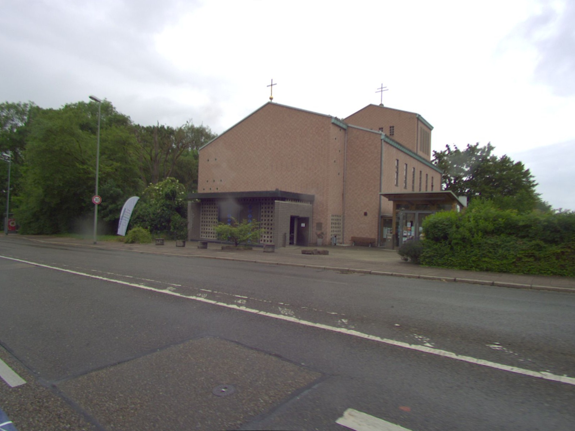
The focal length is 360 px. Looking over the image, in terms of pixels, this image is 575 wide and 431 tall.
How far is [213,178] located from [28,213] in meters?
27.1

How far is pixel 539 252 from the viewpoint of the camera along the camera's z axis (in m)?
11.9

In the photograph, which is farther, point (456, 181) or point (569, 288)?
point (456, 181)

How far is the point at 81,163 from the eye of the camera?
34662mm

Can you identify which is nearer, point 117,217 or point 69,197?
point 117,217

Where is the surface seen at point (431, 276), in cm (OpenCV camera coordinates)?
(431, 179, 1117)

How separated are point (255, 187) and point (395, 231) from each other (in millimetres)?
12324

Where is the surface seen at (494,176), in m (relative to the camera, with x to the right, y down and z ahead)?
(29.22, -5.37, 53.33)

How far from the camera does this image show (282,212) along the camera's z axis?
25.0 meters

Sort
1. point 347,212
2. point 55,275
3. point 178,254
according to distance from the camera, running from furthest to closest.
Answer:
point 347,212 > point 178,254 > point 55,275

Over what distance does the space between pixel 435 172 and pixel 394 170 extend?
14.7 m

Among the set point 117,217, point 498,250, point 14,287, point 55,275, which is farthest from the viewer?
point 117,217

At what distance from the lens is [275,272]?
11.4 m

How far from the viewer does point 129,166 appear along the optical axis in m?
35.0

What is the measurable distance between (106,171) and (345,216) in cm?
2216

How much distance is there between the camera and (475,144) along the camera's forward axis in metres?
56.3

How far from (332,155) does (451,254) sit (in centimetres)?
1639

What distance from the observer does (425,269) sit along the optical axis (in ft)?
41.7

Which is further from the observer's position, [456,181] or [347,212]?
[456,181]

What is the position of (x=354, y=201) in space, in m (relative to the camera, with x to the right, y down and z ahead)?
(5.37, -1.09, 29.43)

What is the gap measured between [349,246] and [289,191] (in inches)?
264

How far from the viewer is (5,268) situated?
34.7 feet

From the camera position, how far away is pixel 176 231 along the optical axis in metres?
30.4
